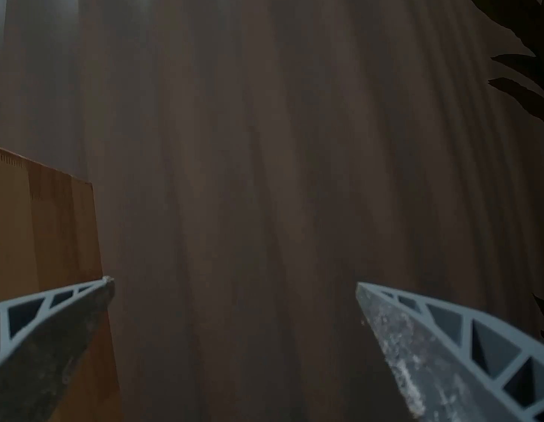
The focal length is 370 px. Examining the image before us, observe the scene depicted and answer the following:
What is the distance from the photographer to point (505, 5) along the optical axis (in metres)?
0.675

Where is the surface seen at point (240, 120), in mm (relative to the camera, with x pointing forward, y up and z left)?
(886, 223, 74)

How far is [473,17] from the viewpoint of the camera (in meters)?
0.946

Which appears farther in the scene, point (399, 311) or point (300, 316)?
point (300, 316)

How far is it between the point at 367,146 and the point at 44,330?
874 mm

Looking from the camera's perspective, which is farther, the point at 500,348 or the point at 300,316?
the point at 300,316

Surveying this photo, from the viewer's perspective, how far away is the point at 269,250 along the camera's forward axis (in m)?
0.849

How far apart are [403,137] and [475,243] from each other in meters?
0.309

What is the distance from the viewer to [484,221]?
882mm

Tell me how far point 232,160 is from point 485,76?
712 millimetres

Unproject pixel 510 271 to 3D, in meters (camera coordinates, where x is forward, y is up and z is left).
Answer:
(0.892, -0.154, -0.597)

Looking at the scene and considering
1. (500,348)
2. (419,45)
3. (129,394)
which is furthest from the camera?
(419,45)

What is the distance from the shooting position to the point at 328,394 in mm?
815

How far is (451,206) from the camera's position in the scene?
87.6 centimetres

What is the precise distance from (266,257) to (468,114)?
25.04 inches

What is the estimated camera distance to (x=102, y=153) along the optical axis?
2.802 feet

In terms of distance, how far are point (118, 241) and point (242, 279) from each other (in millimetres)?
308

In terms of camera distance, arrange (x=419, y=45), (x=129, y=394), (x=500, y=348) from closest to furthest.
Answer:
(x=500, y=348)
(x=129, y=394)
(x=419, y=45)

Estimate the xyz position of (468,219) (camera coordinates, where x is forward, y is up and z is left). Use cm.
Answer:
(87.7, -2.4, -47.5)

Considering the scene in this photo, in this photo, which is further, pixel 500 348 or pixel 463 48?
pixel 463 48

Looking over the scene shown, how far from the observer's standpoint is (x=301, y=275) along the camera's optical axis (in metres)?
0.837

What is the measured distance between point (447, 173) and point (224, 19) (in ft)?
2.287

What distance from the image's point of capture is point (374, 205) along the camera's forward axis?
0.868 m
